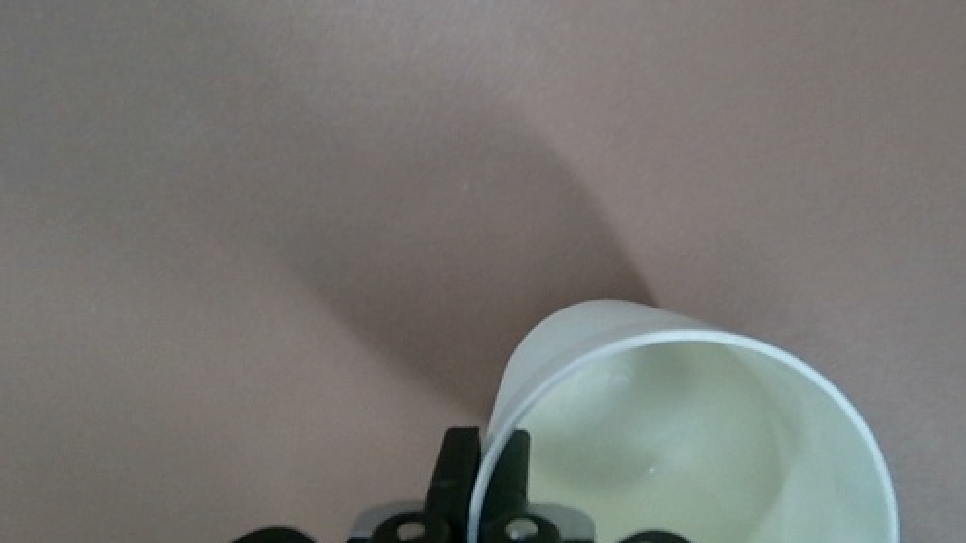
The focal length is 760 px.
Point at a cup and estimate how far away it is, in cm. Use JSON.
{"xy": [678, 425], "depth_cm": 21.6}
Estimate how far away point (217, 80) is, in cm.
20.8
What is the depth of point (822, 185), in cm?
21.2
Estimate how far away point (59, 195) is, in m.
0.211
